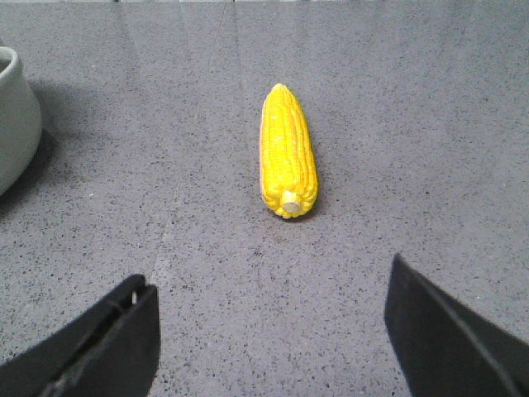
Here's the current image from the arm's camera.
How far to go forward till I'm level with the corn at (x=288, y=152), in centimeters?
24.6 cm.

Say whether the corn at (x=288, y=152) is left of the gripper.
No.

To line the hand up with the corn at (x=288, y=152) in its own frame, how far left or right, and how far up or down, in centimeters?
1.9 cm right / 2.4 cm down.

